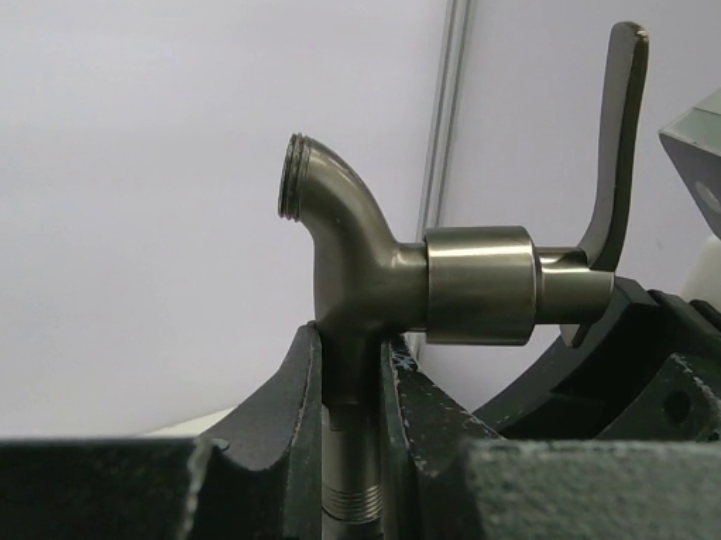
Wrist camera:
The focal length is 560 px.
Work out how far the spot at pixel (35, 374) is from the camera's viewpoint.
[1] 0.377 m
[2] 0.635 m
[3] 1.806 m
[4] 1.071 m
[2]
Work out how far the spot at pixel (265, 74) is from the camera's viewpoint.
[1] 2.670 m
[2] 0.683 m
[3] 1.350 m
[2]
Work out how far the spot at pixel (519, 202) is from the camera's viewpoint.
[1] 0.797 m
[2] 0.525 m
[1]
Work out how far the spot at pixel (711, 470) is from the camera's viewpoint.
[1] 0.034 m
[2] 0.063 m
[1]
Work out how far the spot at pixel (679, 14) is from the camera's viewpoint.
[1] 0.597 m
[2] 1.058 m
[1]
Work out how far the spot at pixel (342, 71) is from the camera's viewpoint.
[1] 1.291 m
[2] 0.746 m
[2]
